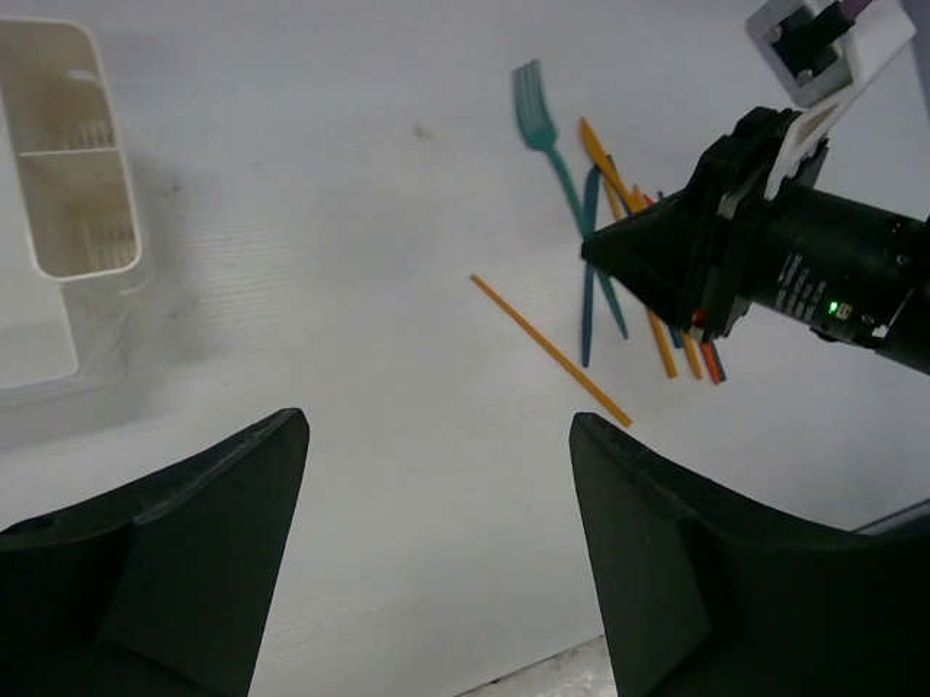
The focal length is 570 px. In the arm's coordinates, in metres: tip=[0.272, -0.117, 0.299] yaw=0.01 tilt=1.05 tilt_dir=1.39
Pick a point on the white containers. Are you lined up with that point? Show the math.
White containers: at (73, 160)
Going straight down, the gripper lands at: (328, 428)
Error right in the image ≈ -0.139 m
Error up in the image ≈ 0.126 m
Image right, in the arm's axes = (cos(yaw), sin(yaw)) = (cos(0.01), sin(0.01)) = (1.000, 0.010)
Image up, in the arm's axes = (-sin(yaw), cos(yaw)) = (-0.010, 1.000)
Move = error right × image right + error up × image up = -0.139 × (1.000, 0.010) + 0.126 × (-0.010, 1.000) = (-0.140, 0.125) m
New position = tip + move = (0.272, -0.117) + (-0.140, 0.125) = (0.132, 0.008) m
Length of the move = √((-0.140)² + 0.125²) = 0.188 m
Lined up (within 0.02 m)? 0.188 ≥ 0.02, so no
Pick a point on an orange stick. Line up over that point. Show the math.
Orange stick: at (550, 349)
Going straight down, the gripper lands at: (328, 428)
Error right in the image ≈ 0.178 m
Error up in the image ≈ 0.068 m
Image right, in the arm's axes = (cos(yaw), sin(yaw)) = (cos(0.01), sin(0.01)) = (1.000, 0.010)
Image up, in the arm's axes = (-sin(yaw), cos(yaw)) = (-0.010, 1.000)
Move = error right × image right + error up × image up = 0.178 × (1.000, 0.010) + 0.068 × (-0.010, 1.000) = (0.177, 0.070) m
New position = tip + move = (0.272, -0.117) + (0.177, 0.070) = (0.449, -0.047) m
Length of the move = √(0.177² + 0.070²) = 0.190 m
Lined up to begin with (within 0.02 m)? 0.190 ≥ 0.02, so no
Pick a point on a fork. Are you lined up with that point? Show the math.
Fork: at (542, 131)
Going straight down, the gripper lands at: (328, 428)
Error right in the image ≈ 0.173 m
Error up in the image ≈ 0.260 m
Image right, in the arm's axes = (cos(yaw), sin(yaw)) = (cos(0.01), sin(0.01)) = (1.000, 0.010)
Image up, in the arm's axes = (-sin(yaw), cos(yaw)) = (-0.010, 1.000)
Move = error right × image right + error up × image up = 0.173 × (1.000, 0.010) + 0.260 × (-0.010, 1.000) = (0.170, 0.262) m
New position = tip + move = (0.272, -0.117) + (0.170, 0.262) = (0.442, 0.145) m
Length of the move = √(0.170² + 0.262²) = 0.312 m
Lined up (within 0.02 m)? 0.312 ≥ 0.02, so no
